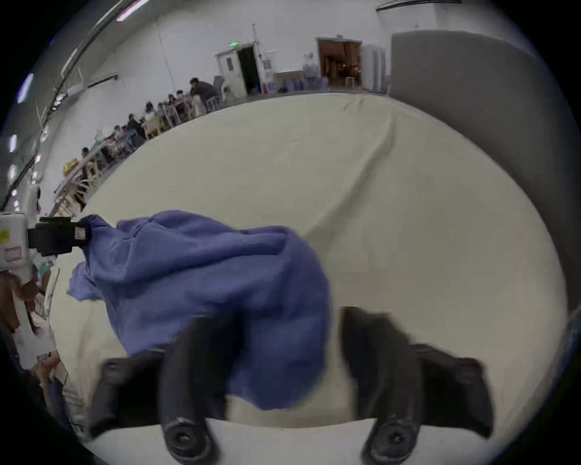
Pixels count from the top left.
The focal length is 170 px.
- What's the additional depth of the surface at (247,170) compared with the surface at (365,222)?
- 102 millimeters
- depth from camera for the surface at (324,235)
- 176 millimeters
- Give the depth of the surface at (267,226) relative to the camera.
- 189 millimeters
- Measure how far the surface at (324,235) and the surface at (247,170) are from each other.
- 190 millimeters
